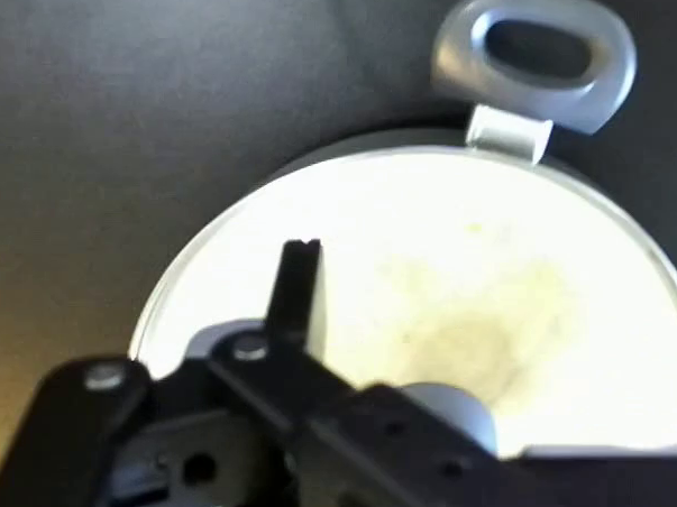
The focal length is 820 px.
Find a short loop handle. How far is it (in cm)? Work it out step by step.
Position in the image: (532, 100)
Edges: (441, 24), (635, 78)
Span in the image = sqrt((635 - 441)^2 + (78 - 24)^2) = 201 px
Real span: about 8.0 cm
Depth = focal length * real span / span in the image = 820 * 8.0 / 201 = 32.6 cm
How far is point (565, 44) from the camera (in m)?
0.34
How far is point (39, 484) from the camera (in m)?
0.09
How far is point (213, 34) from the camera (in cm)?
39.2
